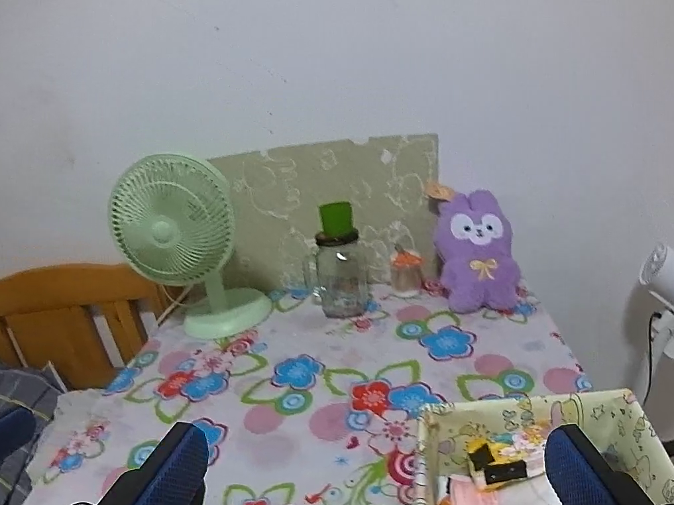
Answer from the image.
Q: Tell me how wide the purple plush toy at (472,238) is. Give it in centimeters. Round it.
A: 12 centimetres.
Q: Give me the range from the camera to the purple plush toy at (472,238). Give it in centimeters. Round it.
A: 65 centimetres.
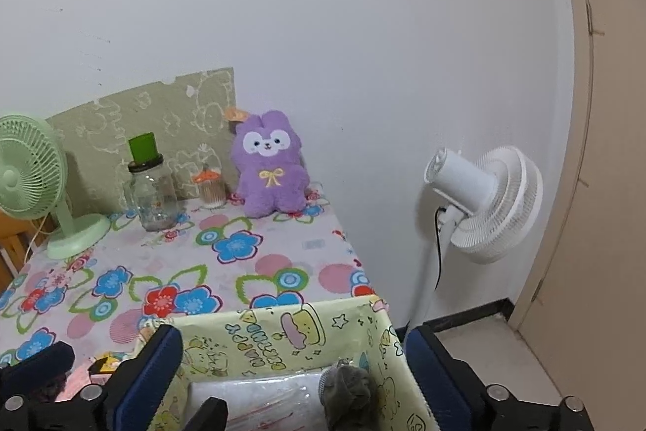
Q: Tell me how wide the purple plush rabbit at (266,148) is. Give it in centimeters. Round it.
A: 12 centimetres.
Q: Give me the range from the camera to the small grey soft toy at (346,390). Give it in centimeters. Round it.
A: 20 centimetres.
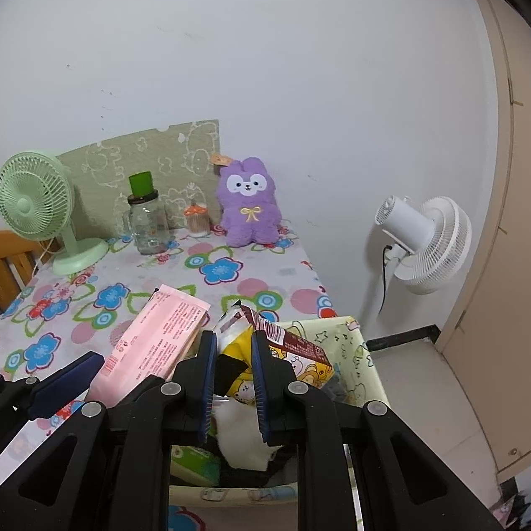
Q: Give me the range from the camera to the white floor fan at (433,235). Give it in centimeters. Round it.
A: 50 centimetres.
